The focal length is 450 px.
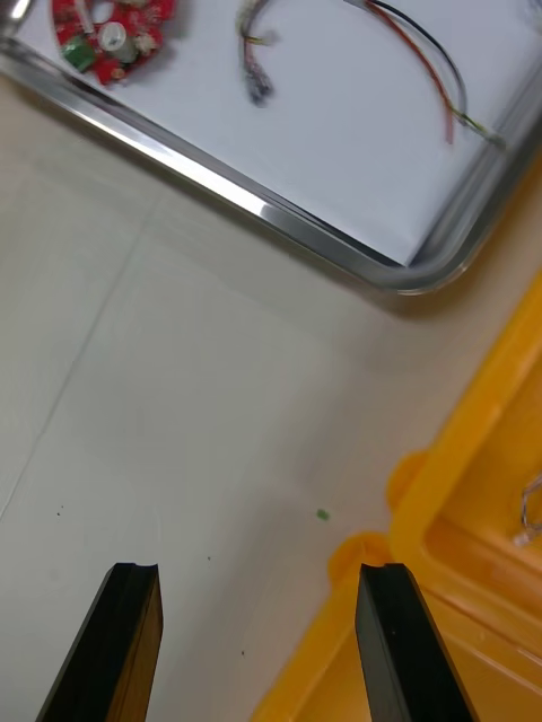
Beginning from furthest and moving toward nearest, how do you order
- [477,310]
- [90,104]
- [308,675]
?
[90,104], [477,310], [308,675]

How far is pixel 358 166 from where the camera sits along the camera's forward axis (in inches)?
10.53

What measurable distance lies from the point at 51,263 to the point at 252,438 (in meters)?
0.177

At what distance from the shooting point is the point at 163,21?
27.8 centimetres

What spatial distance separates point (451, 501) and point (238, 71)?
0.295 m

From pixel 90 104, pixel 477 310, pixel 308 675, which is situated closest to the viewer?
pixel 308 675

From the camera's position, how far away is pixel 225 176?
0.279m

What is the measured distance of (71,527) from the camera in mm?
305

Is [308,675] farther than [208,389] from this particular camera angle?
No

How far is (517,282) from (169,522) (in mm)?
263

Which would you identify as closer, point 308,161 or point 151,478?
point 308,161

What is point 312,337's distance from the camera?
0.275 m

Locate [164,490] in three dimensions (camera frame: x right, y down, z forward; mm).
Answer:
(-64, 86, 294)

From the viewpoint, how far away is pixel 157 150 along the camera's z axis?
0.277 metres

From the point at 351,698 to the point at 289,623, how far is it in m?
0.061

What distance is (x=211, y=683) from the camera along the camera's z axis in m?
0.298

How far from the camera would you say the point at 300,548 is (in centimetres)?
28.3

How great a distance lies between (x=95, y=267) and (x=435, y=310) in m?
0.217

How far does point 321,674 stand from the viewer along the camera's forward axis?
0.718ft

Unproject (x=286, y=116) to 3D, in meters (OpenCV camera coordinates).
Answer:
(0.015, -0.150, 0.272)

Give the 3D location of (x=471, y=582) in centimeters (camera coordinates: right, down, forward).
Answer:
(9.8, 10.3, 20.5)

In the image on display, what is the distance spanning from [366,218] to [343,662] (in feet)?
0.922

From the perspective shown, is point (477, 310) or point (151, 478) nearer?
point (477, 310)
